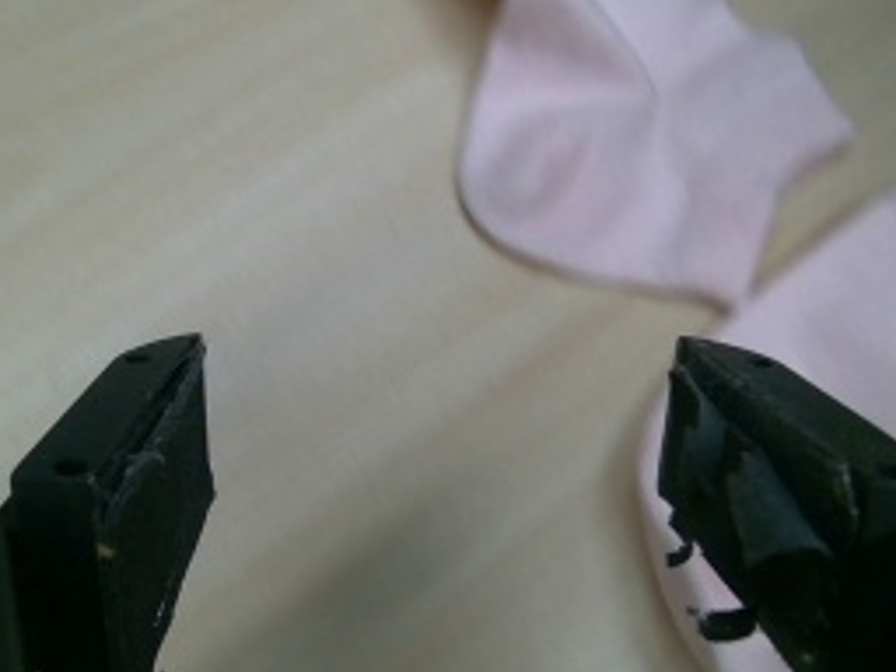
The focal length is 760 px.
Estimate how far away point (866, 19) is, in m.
0.21
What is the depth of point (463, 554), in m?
0.15
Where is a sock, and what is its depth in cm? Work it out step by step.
Position in the image: (652, 117)
Edge pixels: (474, 117), (841, 117)
Apparent size = 841 − 474 = 367 px
True size ≈ 9.6 cm
Distance from the camera = focal length × true size / apparent size = 760 × 9.6 / 367 = 19.9 cm
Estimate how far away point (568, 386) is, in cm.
16.4
